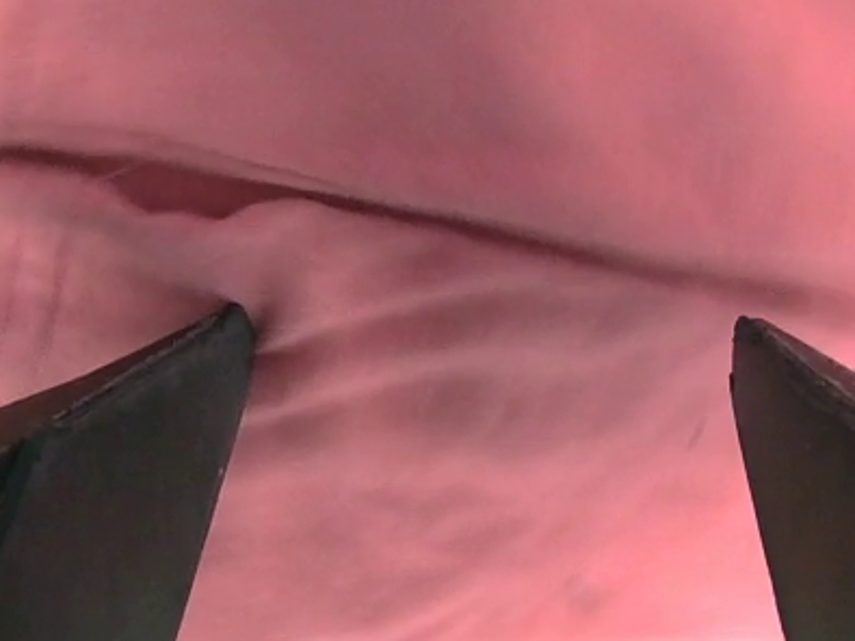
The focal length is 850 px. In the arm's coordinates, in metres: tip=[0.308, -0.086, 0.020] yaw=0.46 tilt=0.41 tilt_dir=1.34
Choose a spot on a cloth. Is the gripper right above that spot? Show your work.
Cloth: at (505, 46)
Spot straight below the gripper: (471, 294)
Error right in the image: about 0.007 m
Error up in the image: about 0.048 m
Image right, in the arm's axes = (cos(yaw), sin(yaw)) = (cos(0.46), sin(0.46)) = (0.896, 0.444)
Image up, in the arm's axes = (-sin(yaw), cos(yaw)) = (-0.444, 0.896)
Move = error right * image right + error up * image up = 0.007 * (0.896, 0.444) + 0.048 * (-0.444, 0.896) = (-0.015, 0.046) m
Goal = tip + move = (0.308, -0.086) + (-0.015, 0.046) = (0.293, -0.040) m
Distance to move = sqrt((-0.015)^2 + 0.046^2) = 0.048 m
Lined up (within 0.02 m)? 0.048 >= 0.02, so no
